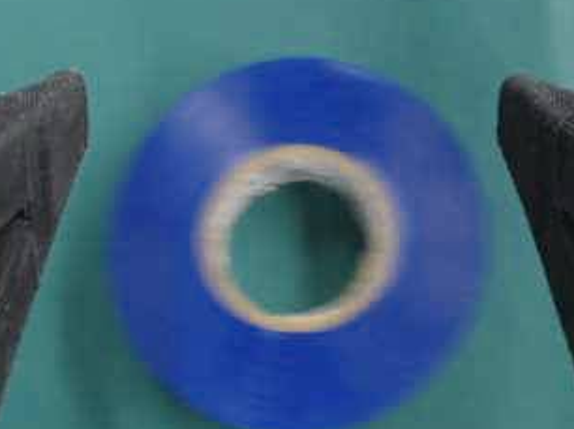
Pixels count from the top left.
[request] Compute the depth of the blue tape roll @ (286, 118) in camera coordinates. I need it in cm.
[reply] 24 centimetres
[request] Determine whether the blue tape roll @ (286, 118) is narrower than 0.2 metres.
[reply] Yes
